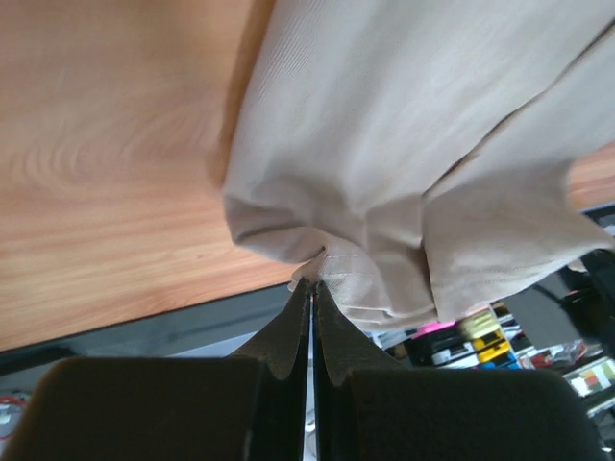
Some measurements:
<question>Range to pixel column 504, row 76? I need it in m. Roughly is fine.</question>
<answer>0.14</answer>
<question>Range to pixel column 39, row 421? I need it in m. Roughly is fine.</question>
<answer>0.03</answer>
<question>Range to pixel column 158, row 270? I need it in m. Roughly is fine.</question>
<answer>0.20</answer>
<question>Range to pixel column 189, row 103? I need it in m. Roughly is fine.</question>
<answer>0.11</answer>
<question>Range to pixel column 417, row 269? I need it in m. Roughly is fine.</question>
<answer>0.22</answer>
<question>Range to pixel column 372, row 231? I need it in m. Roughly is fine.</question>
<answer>0.21</answer>
